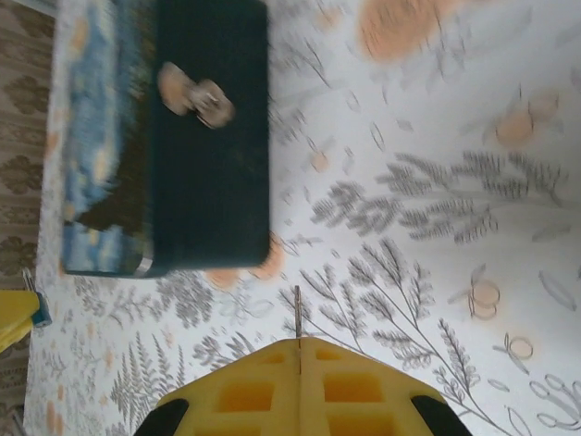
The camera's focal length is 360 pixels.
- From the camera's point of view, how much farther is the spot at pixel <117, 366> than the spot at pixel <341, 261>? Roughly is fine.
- Around 7 in
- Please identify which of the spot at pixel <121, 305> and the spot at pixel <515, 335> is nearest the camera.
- The spot at pixel <515, 335>
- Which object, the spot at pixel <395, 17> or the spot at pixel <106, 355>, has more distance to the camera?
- The spot at pixel <106, 355>
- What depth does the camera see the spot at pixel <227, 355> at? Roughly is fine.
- Around 9 in
